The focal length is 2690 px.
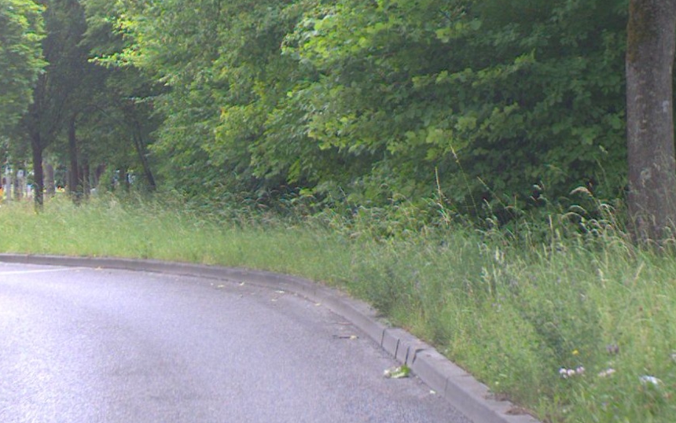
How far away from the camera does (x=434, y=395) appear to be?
52.7ft

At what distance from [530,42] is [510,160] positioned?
62.2 inches

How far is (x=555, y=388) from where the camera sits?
14.3 metres

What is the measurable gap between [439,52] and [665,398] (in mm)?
12556

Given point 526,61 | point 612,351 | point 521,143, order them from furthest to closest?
point 521,143, point 526,61, point 612,351

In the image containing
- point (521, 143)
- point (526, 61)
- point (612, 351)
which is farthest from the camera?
point (521, 143)

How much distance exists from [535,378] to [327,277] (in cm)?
1247

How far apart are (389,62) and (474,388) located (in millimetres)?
10994

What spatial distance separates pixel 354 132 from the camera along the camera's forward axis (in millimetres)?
26616

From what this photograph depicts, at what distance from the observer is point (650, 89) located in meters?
24.7

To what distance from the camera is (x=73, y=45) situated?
207 ft

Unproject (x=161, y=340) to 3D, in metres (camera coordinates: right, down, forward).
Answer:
(-1.38, 1.01, 21.15)

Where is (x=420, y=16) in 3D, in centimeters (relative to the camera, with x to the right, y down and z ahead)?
(76, -179, 2492)

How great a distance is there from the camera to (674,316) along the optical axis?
16245 mm

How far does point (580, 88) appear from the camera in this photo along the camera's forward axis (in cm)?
2435

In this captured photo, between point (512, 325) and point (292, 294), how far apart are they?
9.24m

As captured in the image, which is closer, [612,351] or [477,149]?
[612,351]

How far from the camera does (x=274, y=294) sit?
2688 cm

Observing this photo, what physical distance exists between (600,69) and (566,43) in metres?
0.50

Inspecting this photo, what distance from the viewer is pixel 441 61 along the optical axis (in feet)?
83.8

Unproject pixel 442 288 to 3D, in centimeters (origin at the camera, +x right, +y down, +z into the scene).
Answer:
(72, 52, 1849)
